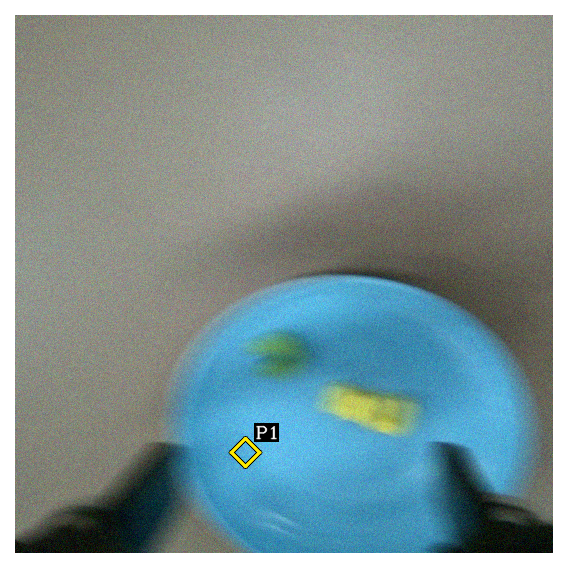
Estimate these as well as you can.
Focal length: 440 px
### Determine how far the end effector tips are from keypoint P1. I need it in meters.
0.115 metres

